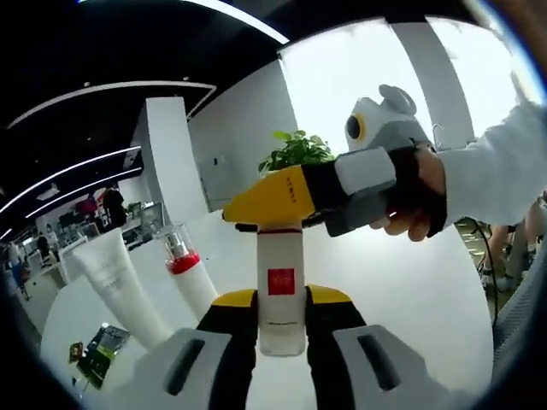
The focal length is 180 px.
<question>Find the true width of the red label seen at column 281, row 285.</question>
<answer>The red label seen at column 281, row 285: about 1.5 centimetres.</answer>
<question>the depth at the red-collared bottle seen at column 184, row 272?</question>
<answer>Maybe 16.6 centimetres.</answer>
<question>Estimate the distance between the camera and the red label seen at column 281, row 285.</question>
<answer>Looks like 9.2 centimetres.</answer>
